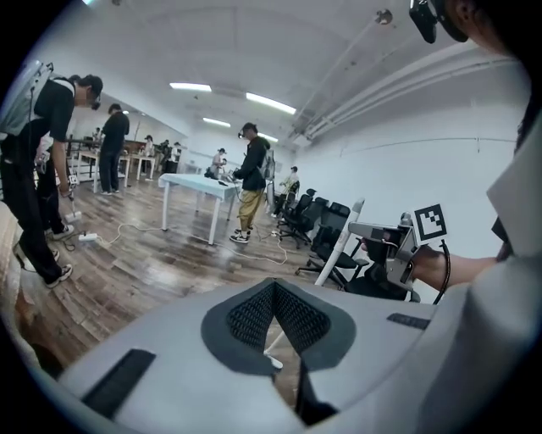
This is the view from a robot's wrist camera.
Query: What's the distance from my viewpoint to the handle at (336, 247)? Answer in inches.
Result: about 10.4 inches
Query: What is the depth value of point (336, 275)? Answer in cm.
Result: about 172.6 centimetres
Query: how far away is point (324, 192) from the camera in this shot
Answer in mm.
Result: about 3002 millimetres
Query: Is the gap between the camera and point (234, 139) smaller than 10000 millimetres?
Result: yep
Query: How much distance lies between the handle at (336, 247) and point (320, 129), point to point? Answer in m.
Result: about 3.819 metres
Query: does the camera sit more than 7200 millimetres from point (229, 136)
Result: nope
